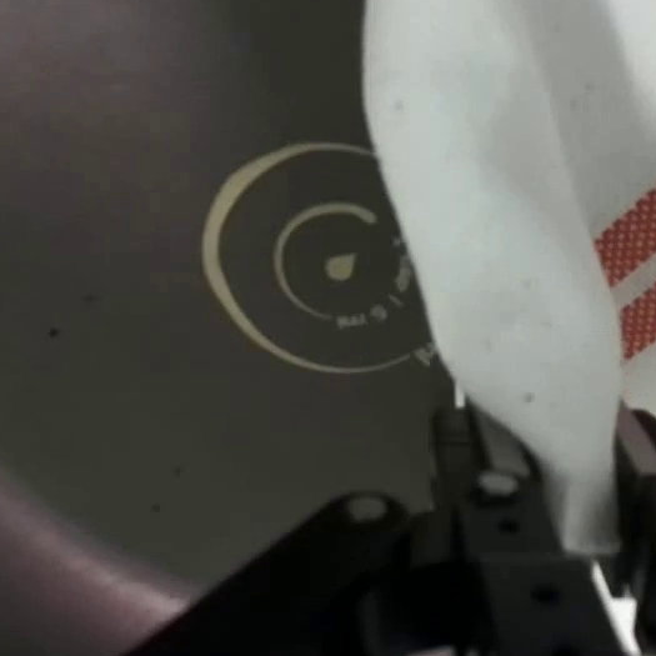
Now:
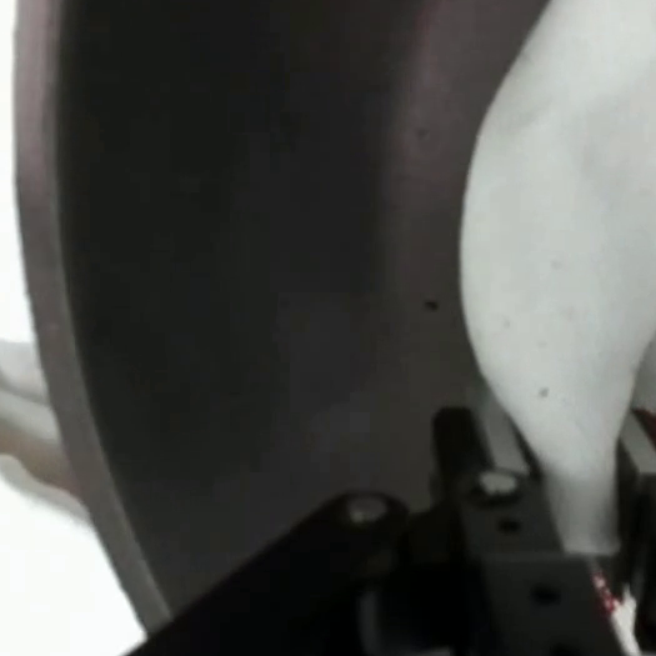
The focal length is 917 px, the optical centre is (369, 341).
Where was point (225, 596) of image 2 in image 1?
on the gripper
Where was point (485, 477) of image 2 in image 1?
on the gripper
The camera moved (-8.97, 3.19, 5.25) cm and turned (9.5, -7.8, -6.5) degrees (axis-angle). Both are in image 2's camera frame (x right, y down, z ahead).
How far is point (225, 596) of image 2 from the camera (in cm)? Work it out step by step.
Same point in image 1: it moves with the camera, so can't triangulate
Depth by eye ≈ 10.3 cm
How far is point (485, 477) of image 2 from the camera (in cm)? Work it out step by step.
Same point in image 1: it moves with the camera, so can't triangulate
Depth by eye ≈ 13.4 cm
